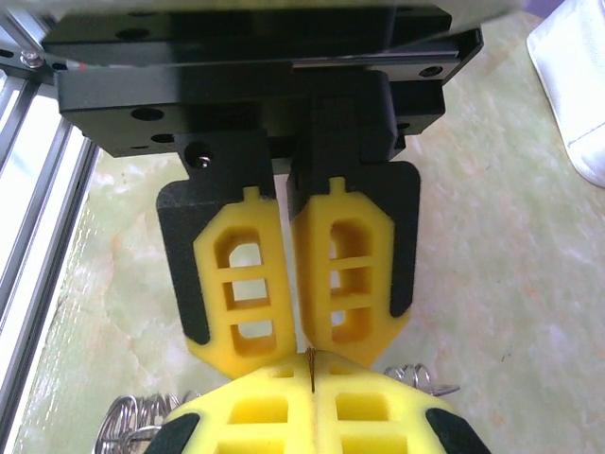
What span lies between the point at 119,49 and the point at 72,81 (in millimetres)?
11

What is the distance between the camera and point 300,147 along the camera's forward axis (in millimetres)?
97

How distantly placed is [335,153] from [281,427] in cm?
5.5

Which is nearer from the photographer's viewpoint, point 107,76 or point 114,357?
point 107,76

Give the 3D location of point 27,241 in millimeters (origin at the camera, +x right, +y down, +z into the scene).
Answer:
(-173, 9, 227)

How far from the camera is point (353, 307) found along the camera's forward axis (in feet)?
0.302

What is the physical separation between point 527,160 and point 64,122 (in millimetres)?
448

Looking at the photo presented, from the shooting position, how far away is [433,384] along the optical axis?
273 mm

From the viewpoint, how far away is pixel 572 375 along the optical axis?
316 mm

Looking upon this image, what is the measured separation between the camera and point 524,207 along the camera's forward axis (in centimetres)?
37.9

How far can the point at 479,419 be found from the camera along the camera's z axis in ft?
0.899

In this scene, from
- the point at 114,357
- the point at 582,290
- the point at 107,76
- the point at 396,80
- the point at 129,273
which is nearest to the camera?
the point at 107,76

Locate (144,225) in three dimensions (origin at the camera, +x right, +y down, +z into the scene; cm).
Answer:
(-11.0, -0.1, 25.0)

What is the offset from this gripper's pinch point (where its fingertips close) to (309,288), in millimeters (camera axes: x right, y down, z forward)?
(-1, -21, -2)

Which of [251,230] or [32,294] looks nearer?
[251,230]

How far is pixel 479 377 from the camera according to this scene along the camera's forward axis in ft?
0.944

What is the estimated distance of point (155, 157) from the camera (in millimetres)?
271

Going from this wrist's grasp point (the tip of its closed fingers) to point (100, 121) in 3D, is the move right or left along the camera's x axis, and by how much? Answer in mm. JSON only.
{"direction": "left", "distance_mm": 45}

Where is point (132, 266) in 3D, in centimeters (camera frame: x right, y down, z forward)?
(-11.2, 2.5, 23.8)

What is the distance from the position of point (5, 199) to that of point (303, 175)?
0.236m

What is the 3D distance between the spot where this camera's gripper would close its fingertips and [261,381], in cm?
2.1

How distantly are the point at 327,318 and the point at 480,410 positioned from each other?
0.254m

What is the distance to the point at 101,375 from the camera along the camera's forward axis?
0.689 ft

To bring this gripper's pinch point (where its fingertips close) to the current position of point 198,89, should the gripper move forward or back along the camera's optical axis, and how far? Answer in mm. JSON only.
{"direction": "back", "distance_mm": 18}

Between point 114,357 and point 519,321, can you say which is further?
point 519,321

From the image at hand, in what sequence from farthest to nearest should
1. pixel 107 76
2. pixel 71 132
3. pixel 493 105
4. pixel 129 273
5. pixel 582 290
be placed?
pixel 493 105, pixel 582 290, pixel 71 132, pixel 129 273, pixel 107 76

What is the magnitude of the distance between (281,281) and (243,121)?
3.8 cm
